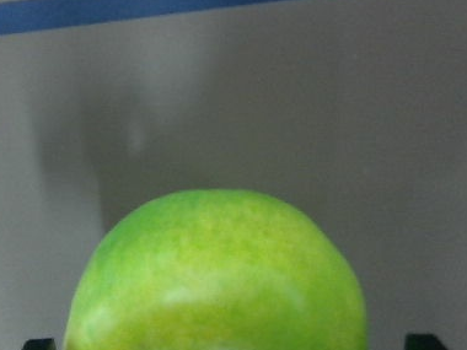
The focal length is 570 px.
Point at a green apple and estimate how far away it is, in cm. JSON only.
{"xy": [216, 323], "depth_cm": 12.6}
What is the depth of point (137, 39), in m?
0.175
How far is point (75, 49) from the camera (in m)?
0.177
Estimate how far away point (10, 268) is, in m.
0.199
